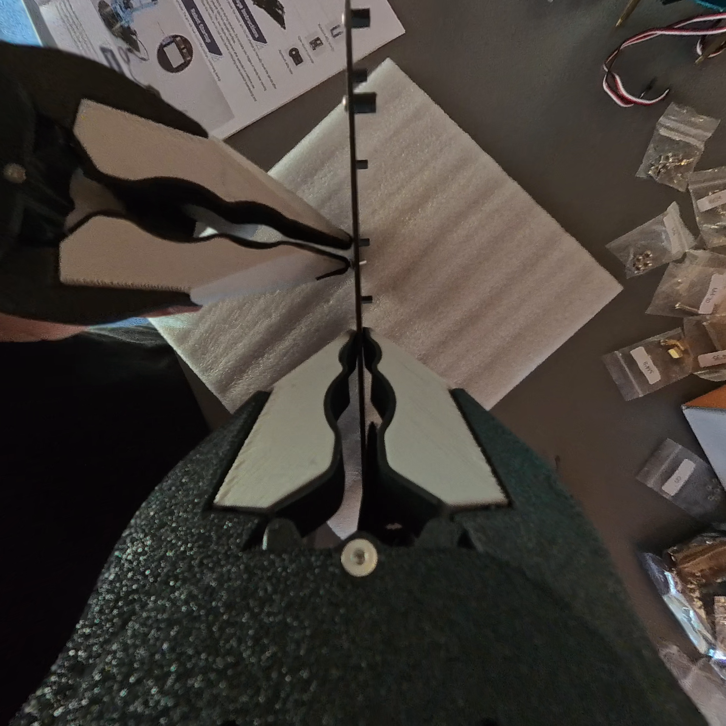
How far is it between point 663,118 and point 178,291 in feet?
1.266

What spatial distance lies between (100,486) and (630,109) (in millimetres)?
496

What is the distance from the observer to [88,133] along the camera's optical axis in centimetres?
10.5

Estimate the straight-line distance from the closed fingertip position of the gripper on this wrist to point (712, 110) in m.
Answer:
0.359

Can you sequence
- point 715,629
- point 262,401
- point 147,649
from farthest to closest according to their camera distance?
point 715,629, point 262,401, point 147,649

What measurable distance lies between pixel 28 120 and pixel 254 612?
0.516ft

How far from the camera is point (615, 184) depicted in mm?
253

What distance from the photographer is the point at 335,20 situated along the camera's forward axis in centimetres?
27.3

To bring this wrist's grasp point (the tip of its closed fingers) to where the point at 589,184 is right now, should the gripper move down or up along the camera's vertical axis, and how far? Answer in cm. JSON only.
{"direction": "up", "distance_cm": 13.4}

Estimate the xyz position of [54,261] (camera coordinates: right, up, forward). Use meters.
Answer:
(-0.106, 0.035, 0.104)

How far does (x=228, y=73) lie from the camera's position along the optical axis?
11.01 inches

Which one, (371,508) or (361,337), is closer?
(361,337)

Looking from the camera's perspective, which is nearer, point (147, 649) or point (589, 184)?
point (147, 649)

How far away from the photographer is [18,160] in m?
0.099

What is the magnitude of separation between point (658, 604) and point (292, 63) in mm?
550

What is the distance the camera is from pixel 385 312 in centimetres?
26.0

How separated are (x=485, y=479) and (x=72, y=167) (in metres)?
0.174

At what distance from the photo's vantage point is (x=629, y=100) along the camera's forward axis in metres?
0.240

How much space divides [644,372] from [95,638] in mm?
333

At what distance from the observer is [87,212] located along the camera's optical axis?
11.9 centimetres

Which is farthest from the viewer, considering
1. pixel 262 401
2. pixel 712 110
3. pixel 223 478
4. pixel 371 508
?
pixel 712 110

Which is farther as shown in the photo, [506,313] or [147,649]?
[506,313]

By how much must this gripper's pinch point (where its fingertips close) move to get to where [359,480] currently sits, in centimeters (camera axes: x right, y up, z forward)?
(-0.2, -11.5, 10.6)

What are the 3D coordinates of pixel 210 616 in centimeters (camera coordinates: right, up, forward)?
(-2.3, -3.7, 4.5)

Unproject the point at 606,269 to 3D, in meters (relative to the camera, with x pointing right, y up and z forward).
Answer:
(0.202, 0.078, 0.252)

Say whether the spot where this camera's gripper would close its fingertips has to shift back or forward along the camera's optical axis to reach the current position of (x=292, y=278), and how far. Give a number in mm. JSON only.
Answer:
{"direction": "back", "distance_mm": 24}

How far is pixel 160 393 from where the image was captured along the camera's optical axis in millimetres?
260
